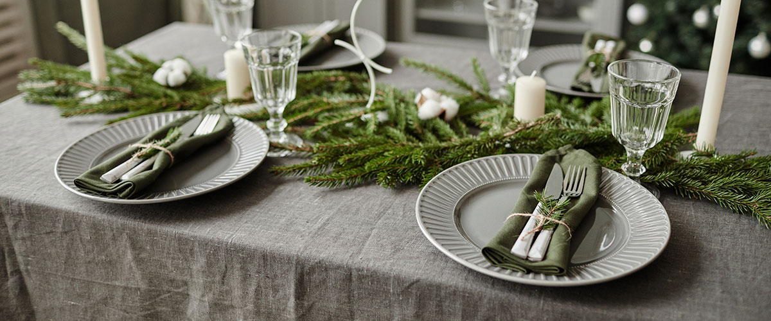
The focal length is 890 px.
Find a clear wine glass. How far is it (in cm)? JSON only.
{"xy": [274, 78], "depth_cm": 108.6}
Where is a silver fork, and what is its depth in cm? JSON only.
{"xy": [198, 131], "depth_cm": 110.3}
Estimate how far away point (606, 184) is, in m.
0.968
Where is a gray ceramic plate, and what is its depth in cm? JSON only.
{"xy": [493, 200], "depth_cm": 96.3}
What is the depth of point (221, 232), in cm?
94.3
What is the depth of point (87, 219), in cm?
97.6
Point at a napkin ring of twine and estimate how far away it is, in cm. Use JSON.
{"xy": [541, 223], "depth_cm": 87.6}
